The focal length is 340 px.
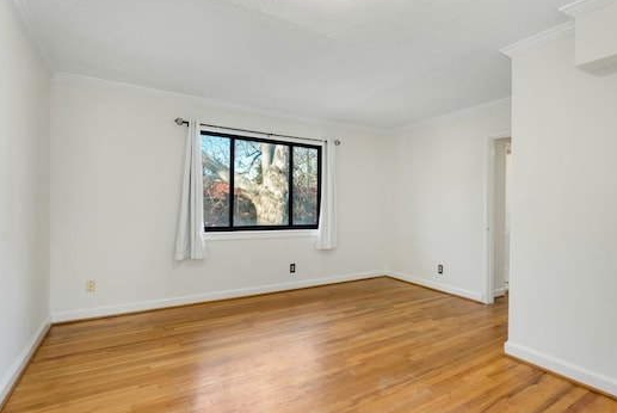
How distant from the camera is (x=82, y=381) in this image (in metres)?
2.40

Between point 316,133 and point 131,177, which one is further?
point 316,133

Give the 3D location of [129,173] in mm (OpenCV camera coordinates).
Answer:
(-1858, -349, 3746)

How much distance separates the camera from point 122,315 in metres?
3.69

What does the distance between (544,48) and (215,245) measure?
373cm

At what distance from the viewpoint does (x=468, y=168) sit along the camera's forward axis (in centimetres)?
417

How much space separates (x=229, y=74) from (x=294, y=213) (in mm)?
2101

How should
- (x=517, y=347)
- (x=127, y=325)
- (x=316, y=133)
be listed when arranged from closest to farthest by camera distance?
1. (x=517, y=347)
2. (x=127, y=325)
3. (x=316, y=133)

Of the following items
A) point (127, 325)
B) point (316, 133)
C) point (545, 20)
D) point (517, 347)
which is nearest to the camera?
point (545, 20)

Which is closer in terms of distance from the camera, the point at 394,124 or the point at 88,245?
the point at 88,245

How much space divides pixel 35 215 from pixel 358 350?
276 cm

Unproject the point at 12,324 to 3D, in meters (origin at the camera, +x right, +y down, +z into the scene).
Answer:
(-1.87, 0.75, 2.36)

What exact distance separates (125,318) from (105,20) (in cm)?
271

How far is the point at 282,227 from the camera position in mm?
4673

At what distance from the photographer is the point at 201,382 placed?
7.67 feet

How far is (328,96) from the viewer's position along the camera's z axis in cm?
379

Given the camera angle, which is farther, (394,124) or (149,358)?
(394,124)

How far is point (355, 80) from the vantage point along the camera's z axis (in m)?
3.30

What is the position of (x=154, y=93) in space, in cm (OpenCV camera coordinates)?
(-164, -122, 382)

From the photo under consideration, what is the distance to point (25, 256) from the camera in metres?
2.62

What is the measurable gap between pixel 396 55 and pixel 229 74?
155 centimetres

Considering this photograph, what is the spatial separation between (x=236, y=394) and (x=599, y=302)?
7.78ft

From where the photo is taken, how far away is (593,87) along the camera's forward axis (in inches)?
80.9
